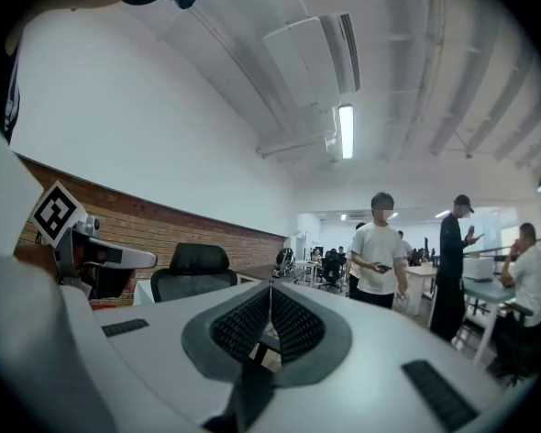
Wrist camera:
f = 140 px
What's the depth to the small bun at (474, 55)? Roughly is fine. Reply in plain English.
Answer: There isn't a small bun in this view.
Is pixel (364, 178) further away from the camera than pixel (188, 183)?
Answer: yes
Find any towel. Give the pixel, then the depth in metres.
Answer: I'd need a view that shows the towel, and this one doesn't.
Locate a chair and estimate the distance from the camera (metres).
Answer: (193, 263), 0.7 metres
